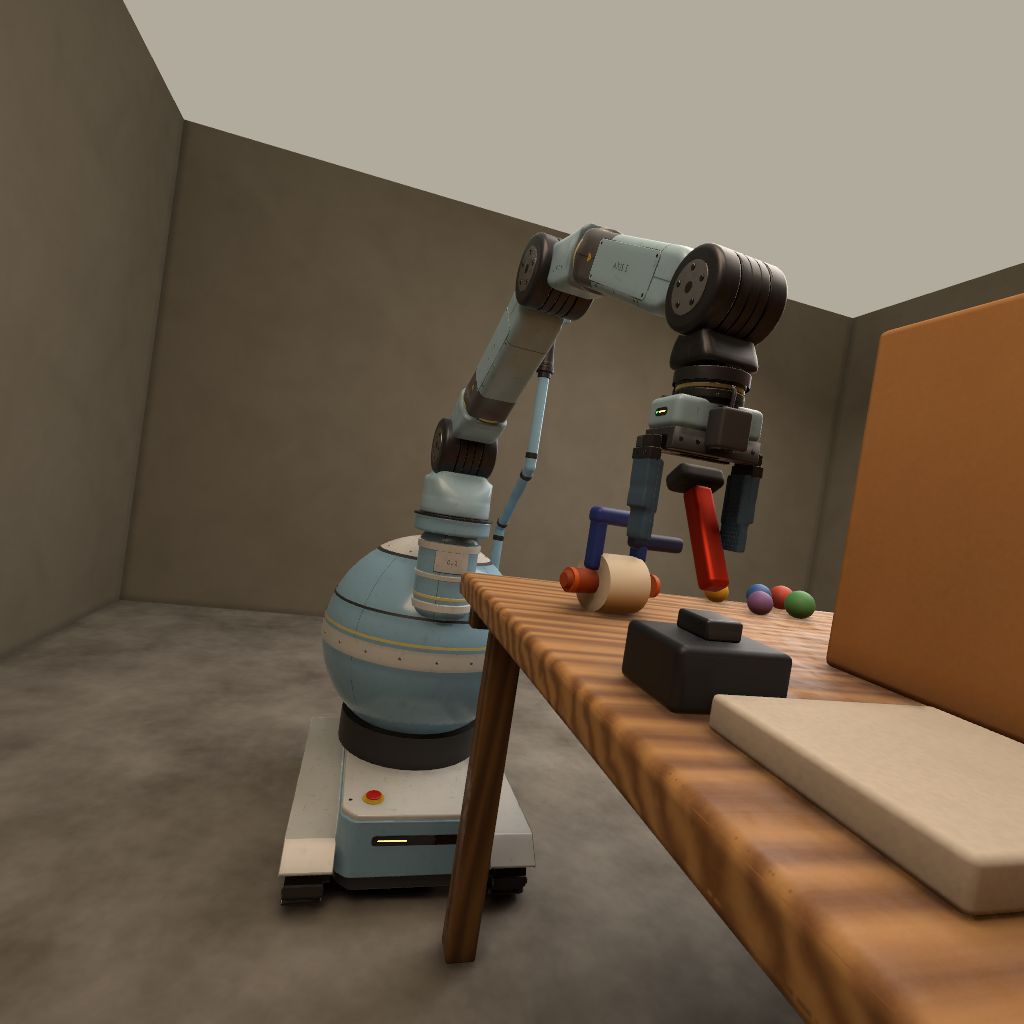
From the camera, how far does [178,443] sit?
10.134ft

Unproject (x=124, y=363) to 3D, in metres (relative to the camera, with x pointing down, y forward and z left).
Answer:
(-0.745, 2.718, 1.945)

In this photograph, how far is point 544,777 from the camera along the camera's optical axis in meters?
1.802

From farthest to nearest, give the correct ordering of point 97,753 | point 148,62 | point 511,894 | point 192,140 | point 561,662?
point 192,140, point 148,62, point 97,753, point 511,894, point 561,662

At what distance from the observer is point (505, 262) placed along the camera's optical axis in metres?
3.508

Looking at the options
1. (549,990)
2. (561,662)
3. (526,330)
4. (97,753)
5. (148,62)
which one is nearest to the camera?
(561,662)

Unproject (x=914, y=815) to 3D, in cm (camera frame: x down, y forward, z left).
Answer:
(15.8, 28.2, -21.0)

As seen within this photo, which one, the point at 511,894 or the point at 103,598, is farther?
the point at 103,598

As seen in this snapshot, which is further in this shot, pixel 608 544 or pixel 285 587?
pixel 608 544

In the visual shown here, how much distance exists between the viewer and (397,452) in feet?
11.180

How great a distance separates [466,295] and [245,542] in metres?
2.041

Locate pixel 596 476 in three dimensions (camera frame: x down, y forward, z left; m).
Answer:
(-0.247, 3.767, -0.588)

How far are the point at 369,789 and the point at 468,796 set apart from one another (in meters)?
0.302

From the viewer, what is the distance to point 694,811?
12.71 inches

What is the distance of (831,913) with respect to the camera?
0.793 ft

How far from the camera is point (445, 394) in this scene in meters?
3.462

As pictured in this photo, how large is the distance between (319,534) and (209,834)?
2.170m

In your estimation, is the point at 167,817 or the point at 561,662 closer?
the point at 561,662

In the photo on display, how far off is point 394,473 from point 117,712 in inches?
76.19

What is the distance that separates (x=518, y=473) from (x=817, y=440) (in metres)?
2.439

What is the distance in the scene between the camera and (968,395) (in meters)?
0.609

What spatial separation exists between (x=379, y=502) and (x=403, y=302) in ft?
4.103

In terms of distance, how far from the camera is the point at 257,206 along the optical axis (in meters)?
3.116
